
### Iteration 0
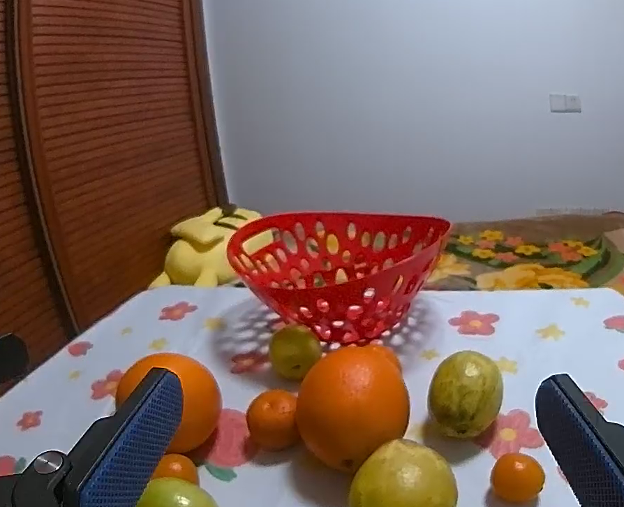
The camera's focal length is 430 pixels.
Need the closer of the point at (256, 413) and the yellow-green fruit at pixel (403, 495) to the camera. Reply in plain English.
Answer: The point at (256, 413) and the yellow-green fruit at pixel (403, 495) differ in depth, and the closer of them is the yellow-green fruit at pixel (403, 495).
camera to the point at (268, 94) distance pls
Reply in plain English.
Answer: As far as I can tell, the point at (268, 94) is 233.4 cm from the camera.
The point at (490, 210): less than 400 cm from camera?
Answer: yes
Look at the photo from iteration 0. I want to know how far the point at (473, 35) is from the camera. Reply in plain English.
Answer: The point at (473, 35) sits 186.4 cm from the camera.

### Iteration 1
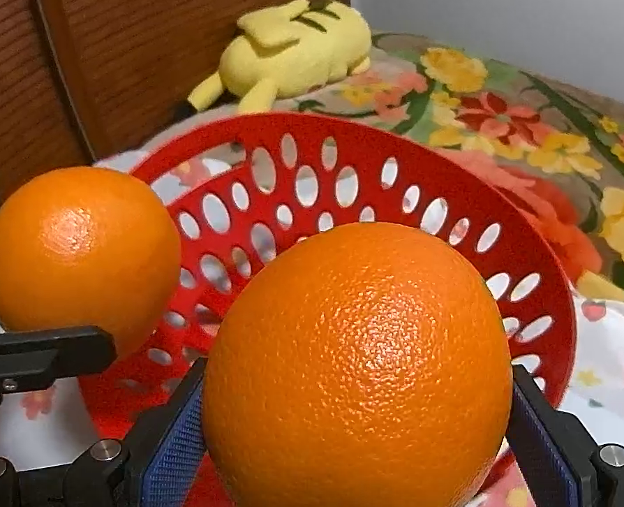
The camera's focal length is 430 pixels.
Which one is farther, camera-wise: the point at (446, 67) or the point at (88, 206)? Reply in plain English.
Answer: Of the point at (446, 67) and the point at (88, 206), the more distant from the viewpoint is the point at (446, 67).

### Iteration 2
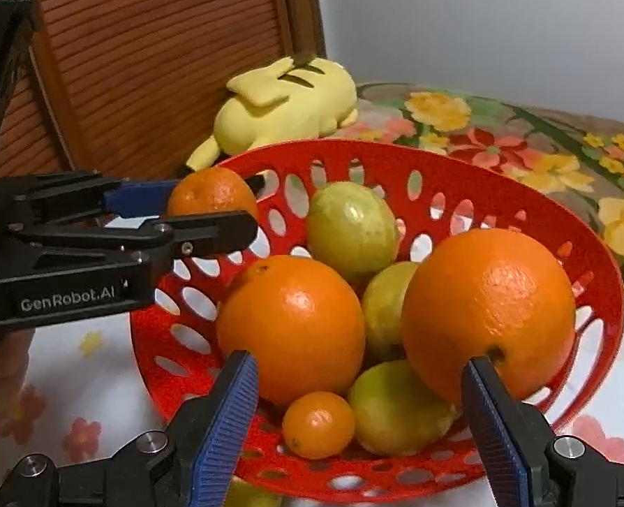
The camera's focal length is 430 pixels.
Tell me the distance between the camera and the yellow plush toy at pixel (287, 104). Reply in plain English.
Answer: The camera is separated from the yellow plush toy at pixel (287, 104) by 94.4 cm.
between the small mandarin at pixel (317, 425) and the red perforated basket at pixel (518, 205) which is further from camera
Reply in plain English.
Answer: Of the small mandarin at pixel (317, 425) and the red perforated basket at pixel (518, 205), the more distant from the viewpoint is the red perforated basket.
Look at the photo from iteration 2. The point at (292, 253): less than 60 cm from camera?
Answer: yes
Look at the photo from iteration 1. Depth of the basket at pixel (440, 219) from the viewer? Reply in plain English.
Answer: The image puts the basket at pixel (440, 219) at a depth of 26.7 cm.
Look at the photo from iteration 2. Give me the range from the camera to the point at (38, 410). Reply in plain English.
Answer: From where the picture was taken, the point at (38, 410) is about 26.6 cm away.
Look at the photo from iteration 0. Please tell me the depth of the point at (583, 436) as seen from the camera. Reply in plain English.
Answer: Along the camera's viewing axis, the point at (583, 436) is 7.5 cm out.
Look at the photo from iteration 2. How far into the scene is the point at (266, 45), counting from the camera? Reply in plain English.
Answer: The point at (266, 45) is at a depth of 107.9 cm.
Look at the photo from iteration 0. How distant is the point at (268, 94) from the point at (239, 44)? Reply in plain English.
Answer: The direct distance between the point at (239, 44) and the point at (268, 94) works out to 36.1 cm.
